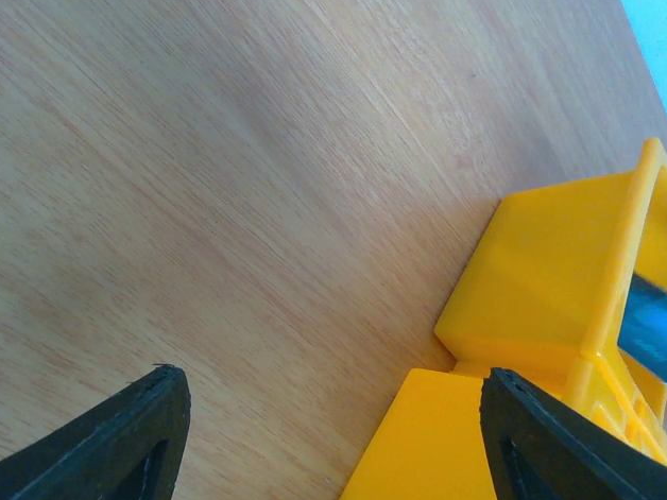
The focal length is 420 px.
[request] how far between point (89, 302) and point (329, 137)
1) 1 cm 2) 5 cm 3) 2 cm 4) 11 cm
[reply] 4) 11 cm
[request] How far is point (279, 462) from point (104, 272)?
1) 23 cm 2) 9 cm 3) 14 cm 4) 5 cm
[reply] 2) 9 cm
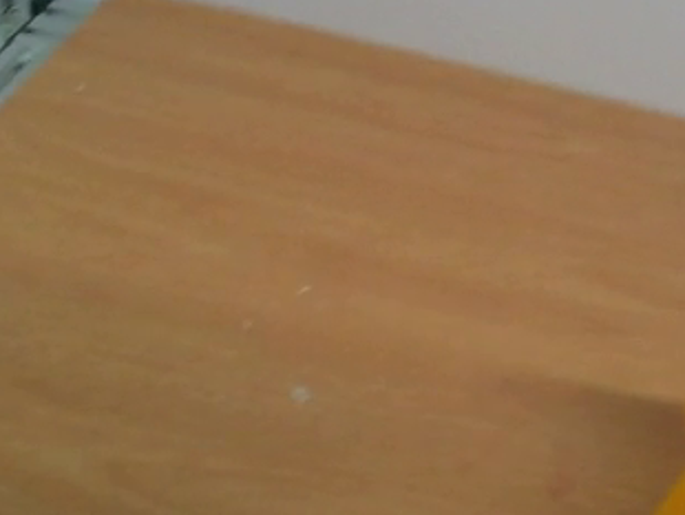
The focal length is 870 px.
[request] how far between point (341, 343) and point (246, 356)
1) 4 cm 2) 3 cm 3) 2 cm
[reply] 1) 4 cm
[request] How far is point (49, 60) from point (199, 173)?
1) 5 cm 2) 3 cm 3) 8 cm 4) 13 cm
[reply] 4) 13 cm
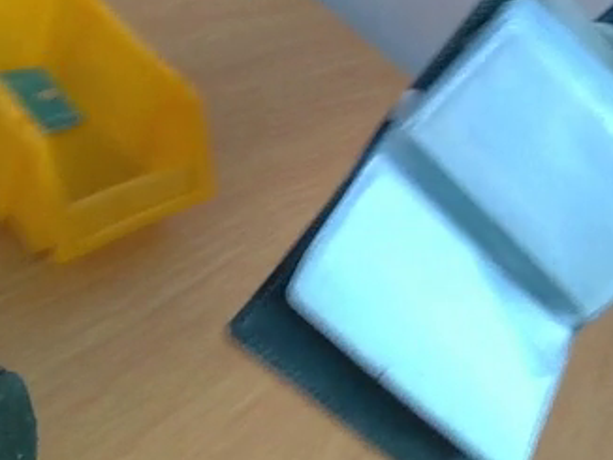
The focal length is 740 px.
[request] how far between point (414, 164) and point (437, 271)
1) 6 cm 2) 3 cm
[reply] 2) 3 cm
[request] How far is point (568, 337) from point (495, 291)?
1) 2 cm 2) 7 cm 3) 3 cm
[reply] 3) 3 cm
